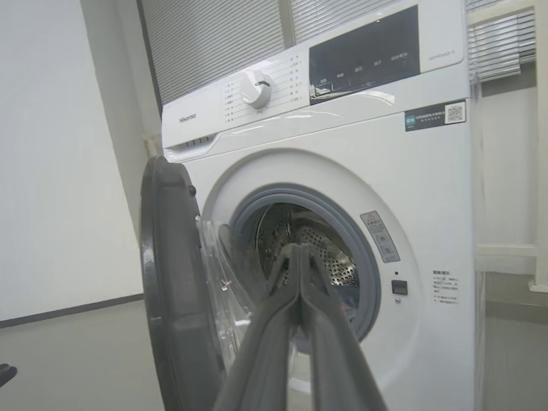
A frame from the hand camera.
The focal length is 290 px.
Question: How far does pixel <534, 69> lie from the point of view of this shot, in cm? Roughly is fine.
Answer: About 104 centimetres.

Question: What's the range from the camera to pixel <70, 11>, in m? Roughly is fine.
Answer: About 1.47 metres.

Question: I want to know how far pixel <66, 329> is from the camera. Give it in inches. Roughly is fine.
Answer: About 62 inches.

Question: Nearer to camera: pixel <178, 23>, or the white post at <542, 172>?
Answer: The white post at <542, 172>.

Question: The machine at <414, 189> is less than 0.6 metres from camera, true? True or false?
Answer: True.

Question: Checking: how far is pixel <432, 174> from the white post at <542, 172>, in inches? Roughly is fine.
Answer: About 40 inches.

